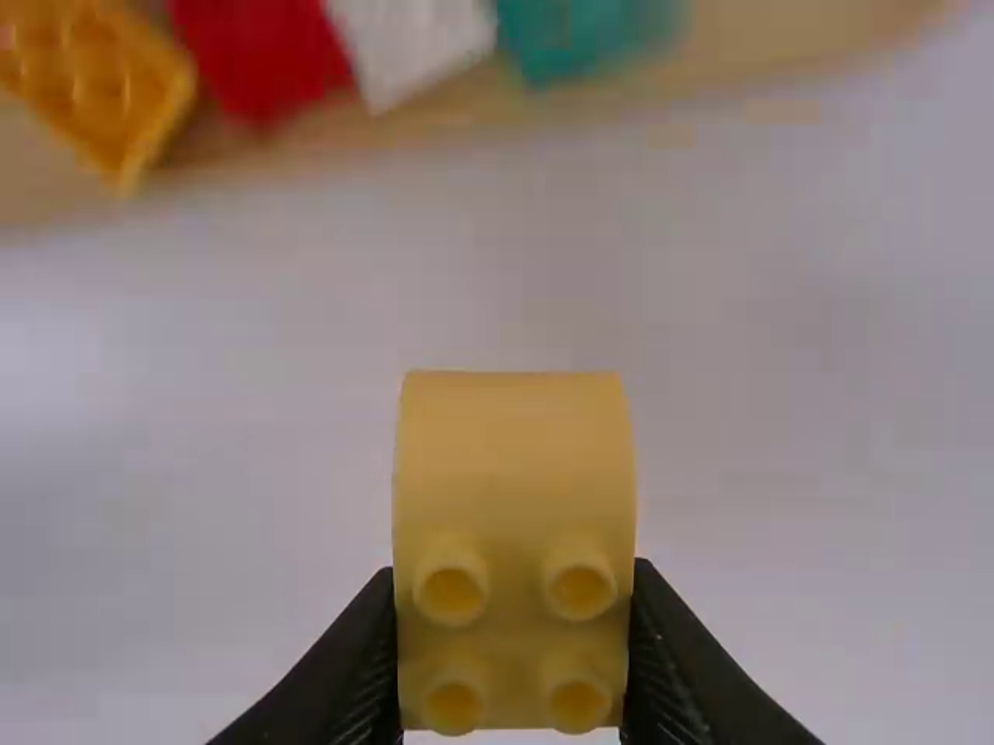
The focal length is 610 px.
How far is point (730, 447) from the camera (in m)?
0.180
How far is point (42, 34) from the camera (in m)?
0.142
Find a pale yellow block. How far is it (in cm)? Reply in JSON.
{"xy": [516, 469], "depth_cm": 7.8}
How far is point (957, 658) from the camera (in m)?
0.192
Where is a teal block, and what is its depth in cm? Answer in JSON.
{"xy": [561, 39], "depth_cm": 14.7}
